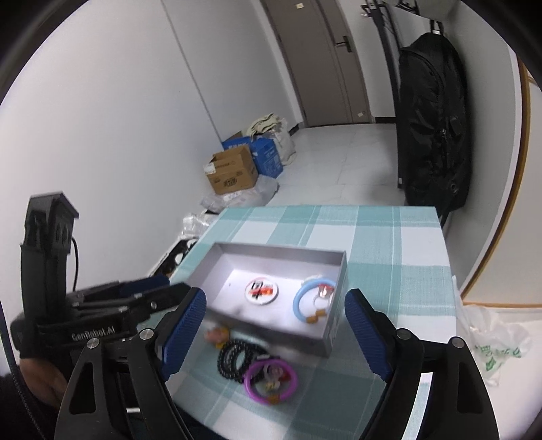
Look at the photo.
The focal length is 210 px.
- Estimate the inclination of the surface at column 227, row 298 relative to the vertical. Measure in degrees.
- about 89 deg
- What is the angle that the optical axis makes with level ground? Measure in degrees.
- about 34 deg
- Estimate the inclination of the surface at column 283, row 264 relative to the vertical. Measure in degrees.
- about 4 deg
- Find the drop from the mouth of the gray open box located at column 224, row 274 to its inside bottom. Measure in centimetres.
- about 6.0 cm
